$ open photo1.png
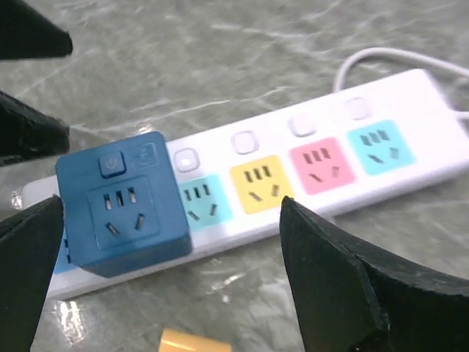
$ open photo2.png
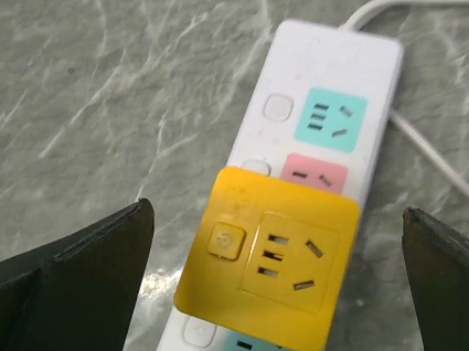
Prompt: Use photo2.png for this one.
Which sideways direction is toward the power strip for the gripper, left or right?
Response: right

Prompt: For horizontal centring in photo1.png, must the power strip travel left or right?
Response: left

